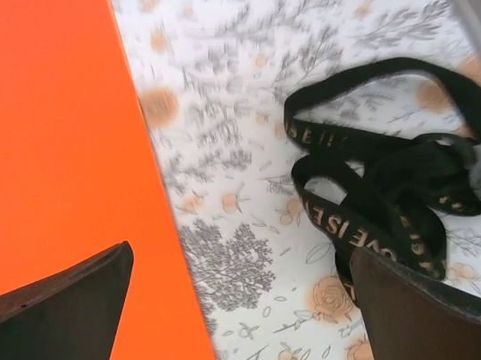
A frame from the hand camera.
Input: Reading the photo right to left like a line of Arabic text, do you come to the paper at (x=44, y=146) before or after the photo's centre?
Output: after
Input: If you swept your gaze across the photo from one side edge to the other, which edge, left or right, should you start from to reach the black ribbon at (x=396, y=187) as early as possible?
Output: right
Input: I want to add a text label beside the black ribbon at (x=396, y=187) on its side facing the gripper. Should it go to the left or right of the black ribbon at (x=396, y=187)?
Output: left
